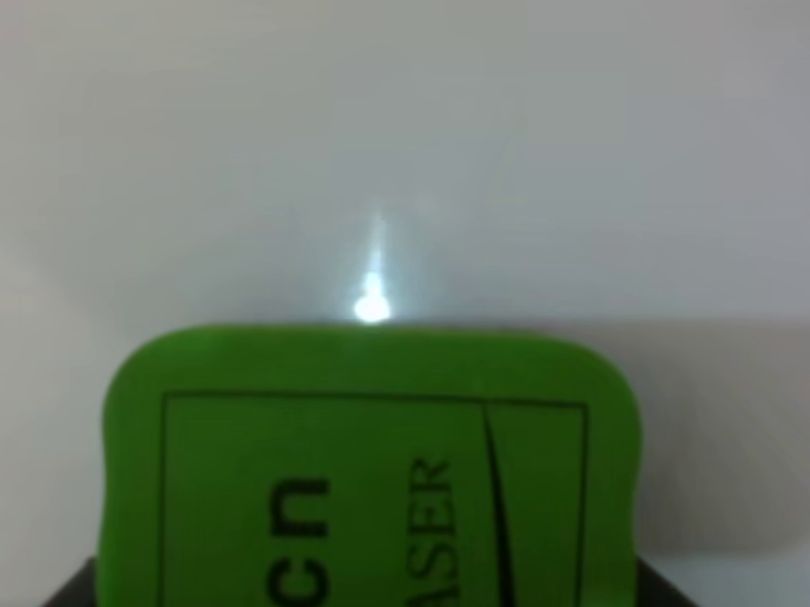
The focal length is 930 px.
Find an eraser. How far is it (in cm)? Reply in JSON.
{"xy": [370, 537], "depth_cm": 9.5}
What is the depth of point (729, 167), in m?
0.126
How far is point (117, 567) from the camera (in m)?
0.094
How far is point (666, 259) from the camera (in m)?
0.128
